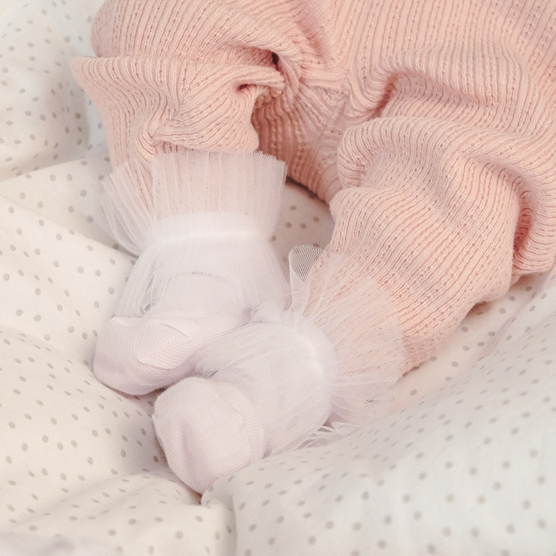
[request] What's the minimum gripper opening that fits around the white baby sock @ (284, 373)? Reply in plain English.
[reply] 5.9 cm wide.
